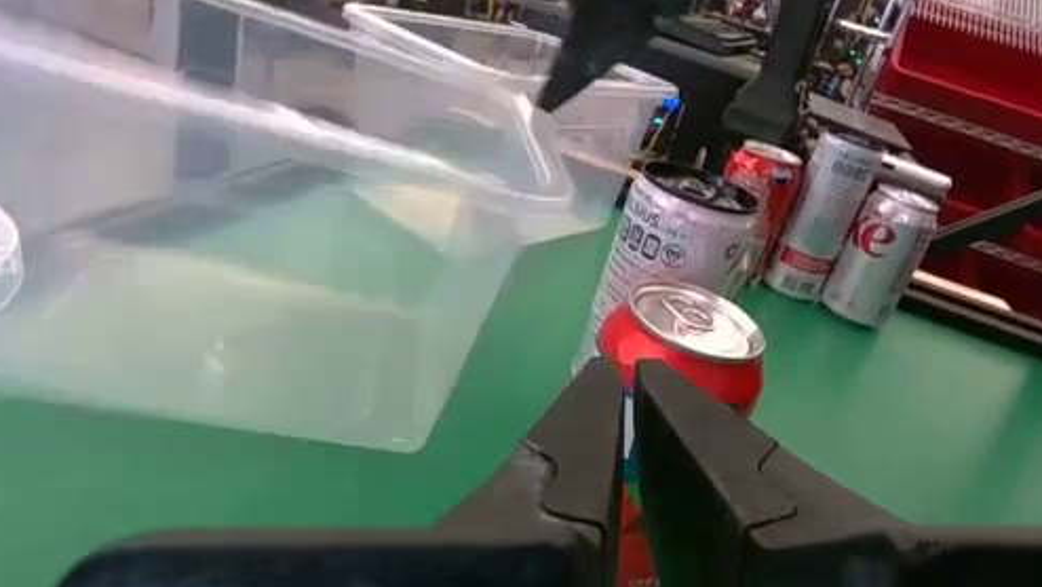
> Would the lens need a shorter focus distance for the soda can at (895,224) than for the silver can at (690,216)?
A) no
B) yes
A)
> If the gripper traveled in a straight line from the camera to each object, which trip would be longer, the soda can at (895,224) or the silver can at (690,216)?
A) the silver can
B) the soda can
B)
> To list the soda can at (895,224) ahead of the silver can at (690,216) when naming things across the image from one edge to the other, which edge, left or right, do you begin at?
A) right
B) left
A)
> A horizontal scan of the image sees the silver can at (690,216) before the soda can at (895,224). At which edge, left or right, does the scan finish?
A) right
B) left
A)
